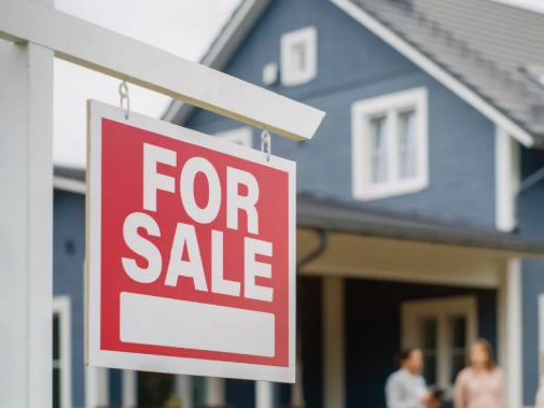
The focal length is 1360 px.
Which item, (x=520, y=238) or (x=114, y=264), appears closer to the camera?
(x=114, y=264)

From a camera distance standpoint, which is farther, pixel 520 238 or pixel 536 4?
pixel 536 4

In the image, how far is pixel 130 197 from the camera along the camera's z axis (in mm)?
2530

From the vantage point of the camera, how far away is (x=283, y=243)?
2.90 meters

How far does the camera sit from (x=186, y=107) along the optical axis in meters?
19.9

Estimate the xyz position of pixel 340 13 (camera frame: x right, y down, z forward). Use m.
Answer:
(0.90, -2.50, 17.85)

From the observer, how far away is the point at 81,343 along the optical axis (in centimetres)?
1506

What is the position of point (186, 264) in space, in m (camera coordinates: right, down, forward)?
(-0.16, 0.12, 2.65)

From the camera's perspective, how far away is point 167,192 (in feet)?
8.55

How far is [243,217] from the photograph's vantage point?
2.78 meters

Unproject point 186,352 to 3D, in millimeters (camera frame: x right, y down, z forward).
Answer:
(-167, 292, 2678)

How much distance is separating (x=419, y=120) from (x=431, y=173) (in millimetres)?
714

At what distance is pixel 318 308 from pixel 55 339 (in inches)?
138

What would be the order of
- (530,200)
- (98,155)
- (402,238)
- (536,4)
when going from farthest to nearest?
(536,4) > (530,200) > (402,238) > (98,155)

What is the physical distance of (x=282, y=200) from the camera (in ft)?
9.55

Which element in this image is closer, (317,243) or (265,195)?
(265,195)

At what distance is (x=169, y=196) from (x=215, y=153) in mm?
164

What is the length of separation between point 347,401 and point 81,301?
3922 millimetres

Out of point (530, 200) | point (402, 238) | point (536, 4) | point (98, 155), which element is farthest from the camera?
point (536, 4)

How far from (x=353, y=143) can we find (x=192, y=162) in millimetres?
14785

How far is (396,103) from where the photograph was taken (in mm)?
16963

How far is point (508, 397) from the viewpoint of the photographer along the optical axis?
15162mm

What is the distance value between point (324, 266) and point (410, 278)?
4.09 feet
